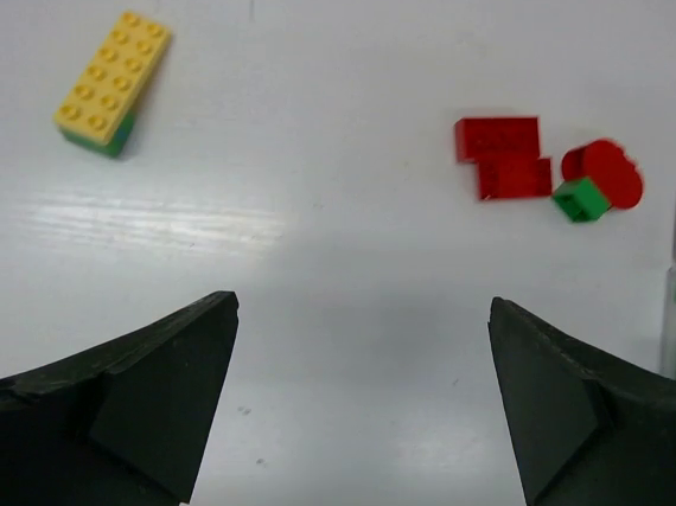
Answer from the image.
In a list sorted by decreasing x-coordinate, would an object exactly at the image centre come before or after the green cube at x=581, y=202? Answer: After.
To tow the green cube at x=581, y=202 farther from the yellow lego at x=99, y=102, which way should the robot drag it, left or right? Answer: Right.
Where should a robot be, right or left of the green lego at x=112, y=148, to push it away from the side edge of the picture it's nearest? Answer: Left.
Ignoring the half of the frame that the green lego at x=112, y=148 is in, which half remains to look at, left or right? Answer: Right.
